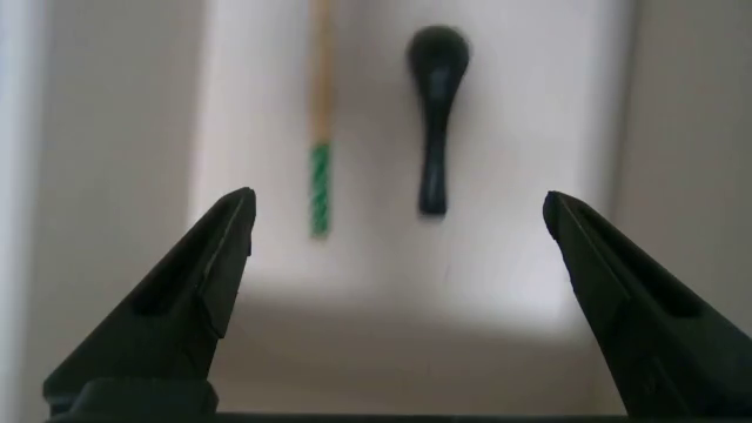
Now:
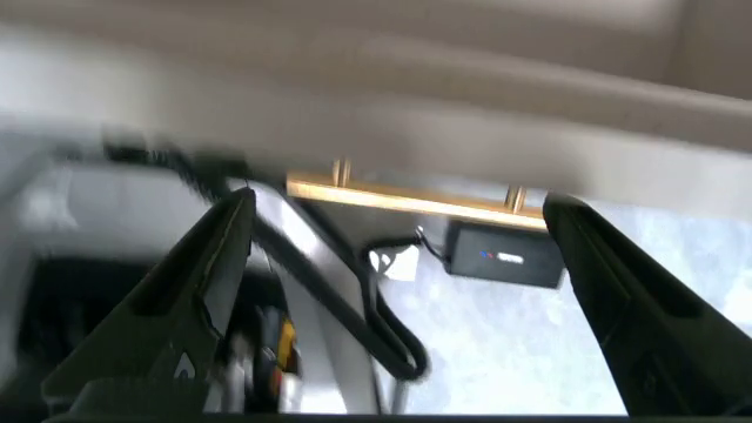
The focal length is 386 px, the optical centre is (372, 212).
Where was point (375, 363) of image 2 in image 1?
out of view
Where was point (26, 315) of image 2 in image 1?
out of view
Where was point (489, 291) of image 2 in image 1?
out of view
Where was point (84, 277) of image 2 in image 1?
out of view
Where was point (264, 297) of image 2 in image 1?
out of view
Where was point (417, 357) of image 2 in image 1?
out of view
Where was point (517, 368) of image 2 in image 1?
out of view
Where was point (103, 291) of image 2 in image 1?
out of view
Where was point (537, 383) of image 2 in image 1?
out of view
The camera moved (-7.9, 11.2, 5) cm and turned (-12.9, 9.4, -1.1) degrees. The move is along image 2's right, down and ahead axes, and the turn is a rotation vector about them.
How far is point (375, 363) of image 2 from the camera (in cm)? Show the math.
Same point in image 1: out of view, so can't triangulate
Depth ~ 50.6 cm
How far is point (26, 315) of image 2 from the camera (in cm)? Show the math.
Same point in image 1: out of view, so can't triangulate
Depth ~ 46.5 cm
